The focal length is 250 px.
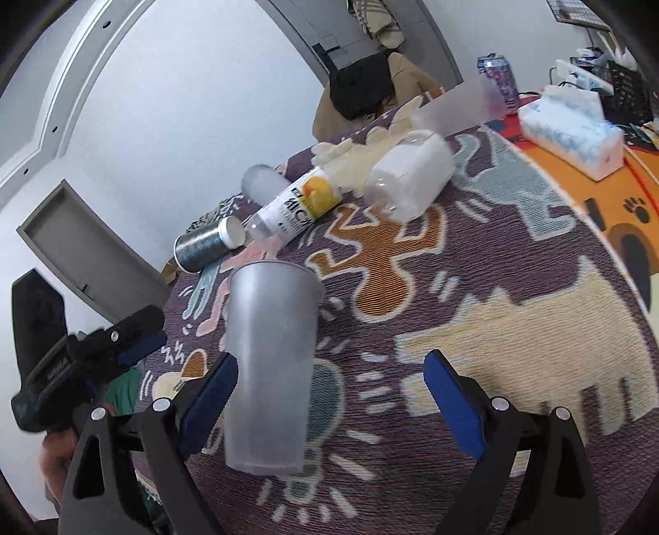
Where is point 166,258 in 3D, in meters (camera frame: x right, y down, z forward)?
(-1.847, -0.263, 2.440)

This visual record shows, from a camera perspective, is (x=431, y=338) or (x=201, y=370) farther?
(x=201, y=370)

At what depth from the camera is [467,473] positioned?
9.8 cm

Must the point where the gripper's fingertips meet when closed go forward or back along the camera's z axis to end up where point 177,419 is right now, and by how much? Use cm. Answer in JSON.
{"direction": "back", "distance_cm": 6.3}

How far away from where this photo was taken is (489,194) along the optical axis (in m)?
0.212

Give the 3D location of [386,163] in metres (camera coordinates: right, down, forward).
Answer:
(0.056, -0.116, 0.226)

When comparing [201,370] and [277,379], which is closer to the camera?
[277,379]

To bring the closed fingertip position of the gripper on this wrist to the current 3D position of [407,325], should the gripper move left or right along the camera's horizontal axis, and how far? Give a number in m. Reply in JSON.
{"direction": "right", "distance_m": 0.058}

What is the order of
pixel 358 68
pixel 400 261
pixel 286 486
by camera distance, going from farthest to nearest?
pixel 358 68, pixel 400 261, pixel 286 486

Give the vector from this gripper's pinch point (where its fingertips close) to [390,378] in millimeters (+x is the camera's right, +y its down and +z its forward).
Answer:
(42, 32, 37)

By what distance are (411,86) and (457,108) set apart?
0.459 metres

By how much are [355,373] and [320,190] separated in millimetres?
230

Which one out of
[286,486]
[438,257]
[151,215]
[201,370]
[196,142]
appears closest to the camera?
[286,486]

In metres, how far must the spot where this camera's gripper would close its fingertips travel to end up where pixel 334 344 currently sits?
0.083

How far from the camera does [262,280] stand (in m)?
0.180

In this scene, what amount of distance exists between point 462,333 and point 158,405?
6.95 inches

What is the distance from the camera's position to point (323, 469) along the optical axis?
0.474 ft

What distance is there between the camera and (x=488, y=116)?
0.913ft

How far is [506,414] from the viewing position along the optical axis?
0.062 m

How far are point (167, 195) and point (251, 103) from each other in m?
1.150

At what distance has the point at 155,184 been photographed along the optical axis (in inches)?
68.87

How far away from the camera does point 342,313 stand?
8.95 inches

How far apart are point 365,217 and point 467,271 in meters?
0.150

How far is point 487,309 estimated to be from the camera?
154 millimetres

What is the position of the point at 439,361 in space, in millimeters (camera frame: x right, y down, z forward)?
(49, 35, 100)

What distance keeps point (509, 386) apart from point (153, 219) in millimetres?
2768
